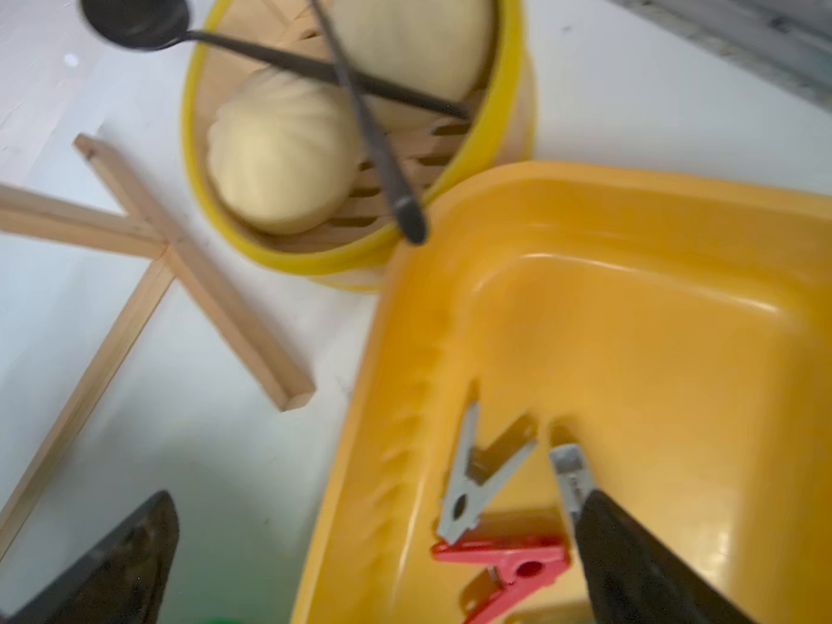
**I want to know the distance between the gripper fingertips and the yellow tray @ (730, 330). (Unit: mm) Roughly is fine.**
148

